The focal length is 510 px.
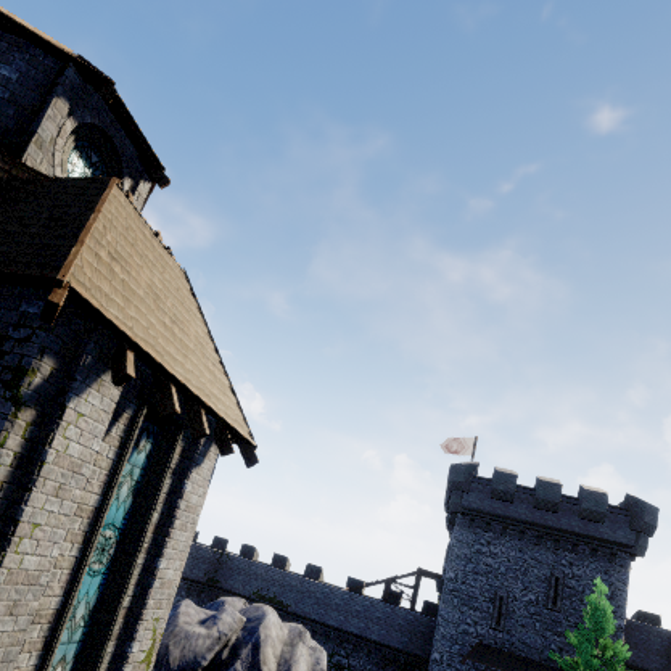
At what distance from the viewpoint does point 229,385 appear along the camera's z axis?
38.3 feet

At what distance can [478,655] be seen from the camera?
98.6ft

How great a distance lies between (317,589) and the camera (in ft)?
119

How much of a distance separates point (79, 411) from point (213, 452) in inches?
169

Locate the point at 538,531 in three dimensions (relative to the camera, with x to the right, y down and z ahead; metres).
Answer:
(12.50, 12.51, 32.96)

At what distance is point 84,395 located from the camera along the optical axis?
6.43m

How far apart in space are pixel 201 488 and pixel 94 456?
3654mm

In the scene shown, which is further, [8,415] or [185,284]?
[185,284]

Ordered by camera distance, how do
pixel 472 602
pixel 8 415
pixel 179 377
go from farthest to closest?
pixel 472 602 → pixel 179 377 → pixel 8 415

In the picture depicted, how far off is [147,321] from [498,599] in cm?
3177

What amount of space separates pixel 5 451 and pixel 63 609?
112 inches

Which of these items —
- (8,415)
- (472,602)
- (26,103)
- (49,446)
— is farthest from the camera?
(472,602)

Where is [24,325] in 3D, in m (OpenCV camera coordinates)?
(-3.90, -0.11, 6.05)

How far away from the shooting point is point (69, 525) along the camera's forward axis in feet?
21.8

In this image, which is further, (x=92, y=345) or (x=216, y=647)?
(x=216, y=647)

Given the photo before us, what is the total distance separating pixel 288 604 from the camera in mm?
35901

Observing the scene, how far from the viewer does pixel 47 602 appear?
6331 millimetres

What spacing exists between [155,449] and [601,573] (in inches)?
1268

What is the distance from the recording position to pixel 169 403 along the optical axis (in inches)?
309

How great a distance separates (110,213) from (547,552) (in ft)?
110

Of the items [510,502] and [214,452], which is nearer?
[214,452]

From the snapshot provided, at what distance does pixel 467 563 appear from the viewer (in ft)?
108

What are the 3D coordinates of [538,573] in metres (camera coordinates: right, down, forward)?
(12.34, 14.89, 32.16)
